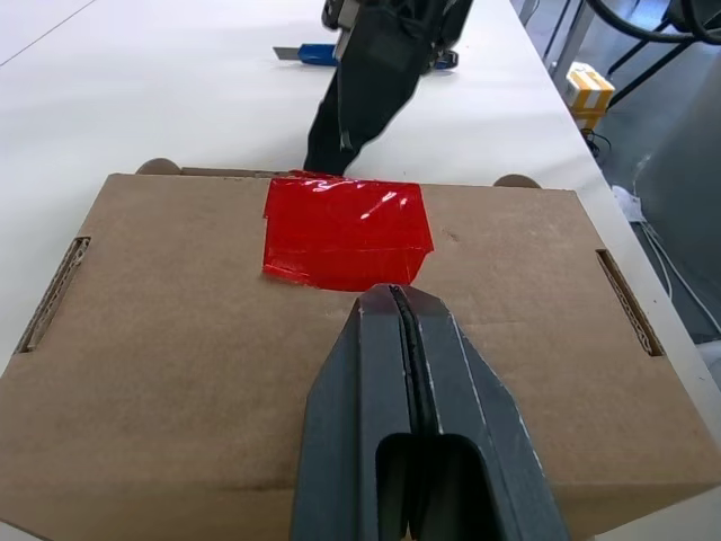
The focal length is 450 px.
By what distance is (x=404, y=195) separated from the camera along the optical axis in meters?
0.13

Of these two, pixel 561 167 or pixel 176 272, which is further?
pixel 561 167

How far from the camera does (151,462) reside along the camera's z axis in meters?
0.08

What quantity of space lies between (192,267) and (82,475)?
5.1cm

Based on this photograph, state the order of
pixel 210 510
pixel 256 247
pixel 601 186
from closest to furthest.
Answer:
pixel 210 510
pixel 256 247
pixel 601 186

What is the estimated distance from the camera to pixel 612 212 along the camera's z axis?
9.13 inches

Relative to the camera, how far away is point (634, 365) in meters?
0.10

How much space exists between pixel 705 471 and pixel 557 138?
231 mm

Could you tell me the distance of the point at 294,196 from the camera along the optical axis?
12.9 centimetres

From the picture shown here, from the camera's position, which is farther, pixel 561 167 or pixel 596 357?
pixel 561 167

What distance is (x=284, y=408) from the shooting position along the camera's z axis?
86 millimetres

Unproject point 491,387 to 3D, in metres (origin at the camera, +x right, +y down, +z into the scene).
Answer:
(0.019, 0.017, 0.064)

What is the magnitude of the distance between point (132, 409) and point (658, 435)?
0.11m

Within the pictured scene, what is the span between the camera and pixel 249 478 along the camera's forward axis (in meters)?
0.08

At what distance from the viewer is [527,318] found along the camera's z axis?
108mm

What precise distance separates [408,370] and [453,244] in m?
0.07

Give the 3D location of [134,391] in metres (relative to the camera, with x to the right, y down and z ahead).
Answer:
(-0.045, 0.024, 0.089)

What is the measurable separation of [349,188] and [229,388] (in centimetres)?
6.9

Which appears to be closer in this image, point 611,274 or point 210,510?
point 210,510

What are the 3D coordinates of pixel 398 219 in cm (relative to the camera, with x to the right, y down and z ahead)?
(1.1, -1.5, 12.7)

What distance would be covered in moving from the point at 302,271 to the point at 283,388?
3.4cm

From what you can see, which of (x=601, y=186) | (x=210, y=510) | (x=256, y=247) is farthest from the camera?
(x=601, y=186)

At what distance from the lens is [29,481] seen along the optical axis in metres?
0.08
